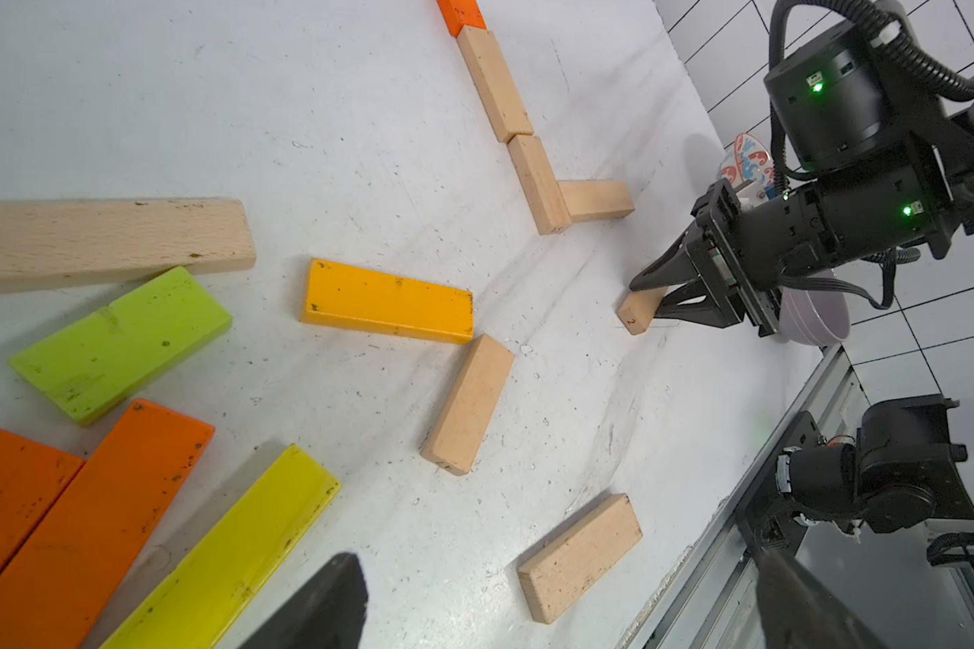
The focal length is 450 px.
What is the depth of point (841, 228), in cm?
27.5
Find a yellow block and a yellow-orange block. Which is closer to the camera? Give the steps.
Yellow block: at (212, 582), depth ~ 16.9 cm
Yellow-orange block: at (389, 301), depth ~ 24.6 cm
Compare the depths: 16.9 < 24.6
Closer: yellow block
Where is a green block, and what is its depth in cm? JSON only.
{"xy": [120, 345], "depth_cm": 17.4}
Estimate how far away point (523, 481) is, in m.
0.278
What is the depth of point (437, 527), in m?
0.238
